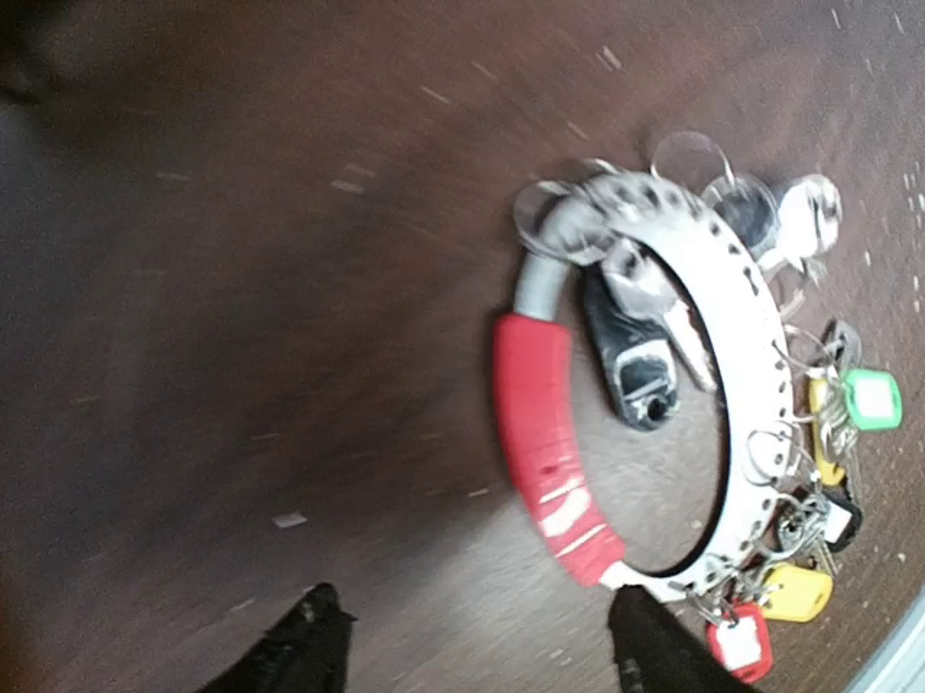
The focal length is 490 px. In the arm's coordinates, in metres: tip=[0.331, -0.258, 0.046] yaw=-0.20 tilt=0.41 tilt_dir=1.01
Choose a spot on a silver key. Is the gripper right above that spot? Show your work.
Silver key: pixel (643, 292)
Where the gripper would land: (463, 544)
Offset right in the picture ≈ 0.048 m
Offset up in the picture ≈ 0.069 m
Picture right, in the arm's axes = (cos(yaw), sin(yaw)) = (cos(-0.20), sin(-0.20)) = (0.980, -0.199)
Picture up, in the arm's axes = (-sin(yaw), cos(yaw)) = (0.199, 0.980)
Move = offset right × picture right + offset up × picture up = 0.048 × (0.980, -0.199) + 0.069 × (0.199, 0.980) = (0.061, 0.058) m
Target = tip + move = (0.331, -0.258) + (0.061, 0.058) = (0.392, -0.200) m
Distance to move = √(0.061² + 0.058²) = 0.084 m
Lined up (within 0.02 m)? 0.084 ≥ 0.02, so no
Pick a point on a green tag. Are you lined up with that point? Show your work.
Green tag: pixel (875, 397)
Where the gripper would land: (463, 544)
Offset right in the picture ≈ 0.156 m
Offset up in the picture ≈ 0.036 m
Picture right, in the arm's axes = (cos(yaw), sin(yaw)) = (cos(-0.20), sin(-0.20)) = (0.980, -0.199)
Picture up, in the arm's axes = (-sin(yaw), cos(yaw)) = (0.199, 0.980)
Move = offset right × picture right + offset up × picture up = 0.156 × (0.980, -0.199) + 0.036 × (0.199, 0.980) = (0.160, 0.004) m
Target = tip + move = (0.331, -0.258) + (0.160, 0.004) = (0.491, -0.254) m
Distance to move = √(0.160² + 0.004²) = 0.160 m
Lined up (within 0.02 m)? 0.160 ≥ 0.02, so no
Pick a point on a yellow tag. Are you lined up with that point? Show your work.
Yellow tag: pixel (798, 595)
Where the gripper would land: (463, 544)
Offset right in the picture ≈ 0.130 m
Offset up in the picture ≈ -0.042 m
Picture right, in the arm's axes = (cos(yaw), sin(yaw)) = (cos(-0.20), sin(-0.20)) = (0.980, -0.199)
Picture up, in the arm's axes = (-sin(yaw), cos(yaw)) = (0.199, 0.980)
Move = offset right × picture right + offset up × picture up = 0.130 × (0.980, -0.199) + (-0.042) × (0.199, 0.980) = (0.119, -0.067) m
Target = tip + move = (0.331, -0.258) + (0.119, -0.067) = (0.450, -0.325) m
Distance to move = √(0.119² + (-0.067)²) = 0.137 m
Lined up (within 0.02 m)? 0.137 ≥ 0.02, so no
